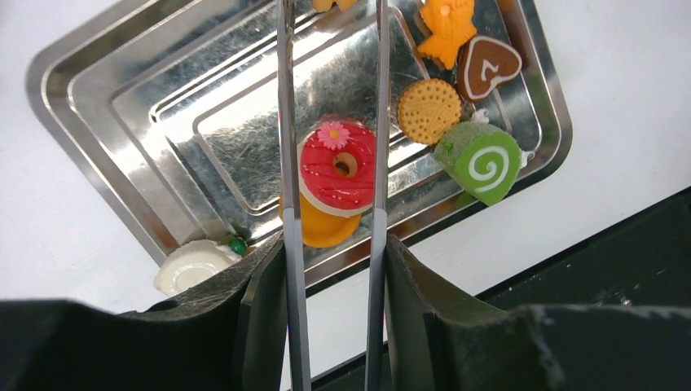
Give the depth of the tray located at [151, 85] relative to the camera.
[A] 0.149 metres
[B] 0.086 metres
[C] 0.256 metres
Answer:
[C]
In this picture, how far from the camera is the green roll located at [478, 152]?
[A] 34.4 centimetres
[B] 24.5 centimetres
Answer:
[B]
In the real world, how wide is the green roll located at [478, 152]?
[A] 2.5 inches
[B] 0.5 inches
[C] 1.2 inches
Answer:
[A]
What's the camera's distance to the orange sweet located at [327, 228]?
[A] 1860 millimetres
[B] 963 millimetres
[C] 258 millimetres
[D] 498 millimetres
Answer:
[C]
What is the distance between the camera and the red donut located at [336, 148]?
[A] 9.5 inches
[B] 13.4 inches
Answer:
[A]
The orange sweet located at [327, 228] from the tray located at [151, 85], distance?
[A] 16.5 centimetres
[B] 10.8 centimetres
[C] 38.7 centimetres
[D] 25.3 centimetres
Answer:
[A]
